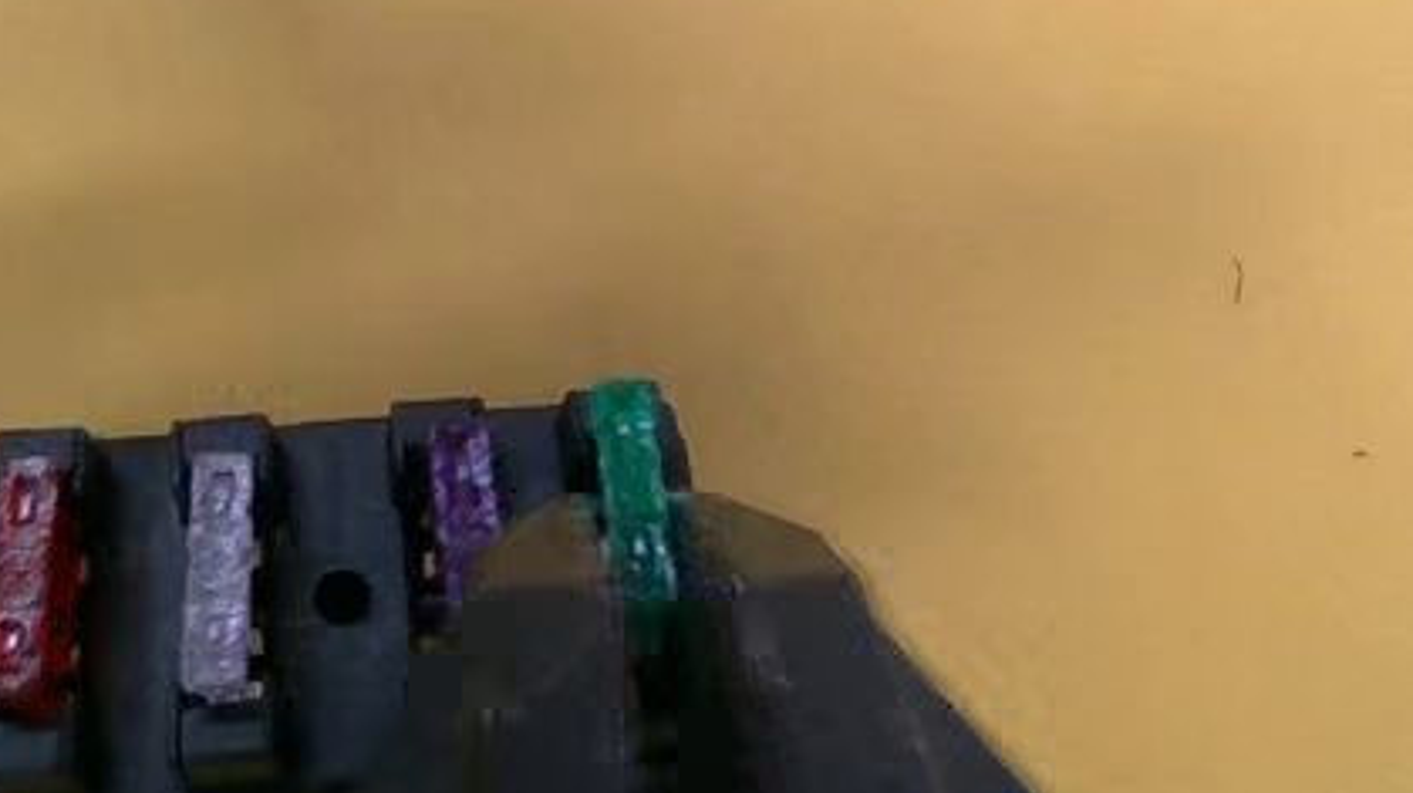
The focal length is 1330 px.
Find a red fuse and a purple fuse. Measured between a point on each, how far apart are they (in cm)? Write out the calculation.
Red fuse: at (32, 538), depth ≈ 10.5 cm
Purple fuse: at (460, 453), depth ≈ 11.4 cm
Difference in the image plane ≈ 3.4 cm
Depth difference = 11.4 - 10.5 = 0.9 cm
Total distance = sqrt(difference in the image plane^2 + depth difference^2) = sqrt(3.4^2 + 0.9^2) = 3.5 cm
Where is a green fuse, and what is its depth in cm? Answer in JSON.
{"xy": [625, 406], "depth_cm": 11.1}
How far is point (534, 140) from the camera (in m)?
0.155
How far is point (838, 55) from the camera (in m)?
0.160
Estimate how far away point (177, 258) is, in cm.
14.8
